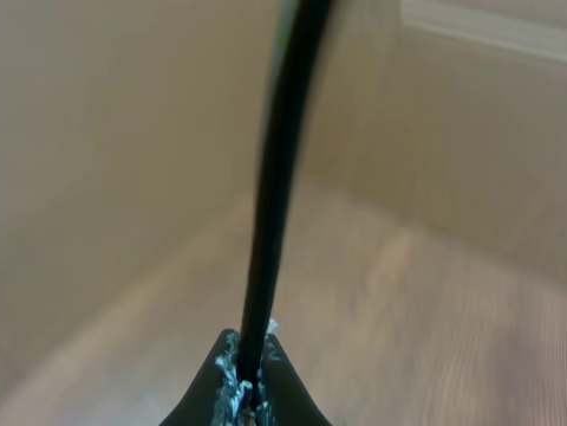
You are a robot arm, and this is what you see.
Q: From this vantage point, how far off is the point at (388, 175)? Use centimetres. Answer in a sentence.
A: The estimated depth of the point at (388, 175) from the camera is 91.9 centimetres.
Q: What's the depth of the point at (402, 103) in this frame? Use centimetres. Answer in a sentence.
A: Along the camera's viewing axis, the point at (402, 103) is 81.1 centimetres out.
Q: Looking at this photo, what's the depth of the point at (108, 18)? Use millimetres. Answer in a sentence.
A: The point at (108, 18) sits 453 millimetres from the camera.
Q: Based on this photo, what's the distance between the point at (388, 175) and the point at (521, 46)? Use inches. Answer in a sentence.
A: The 3D distance between the point at (388, 175) and the point at (521, 46) comes to 13.8 inches.
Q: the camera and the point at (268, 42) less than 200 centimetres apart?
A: Yes
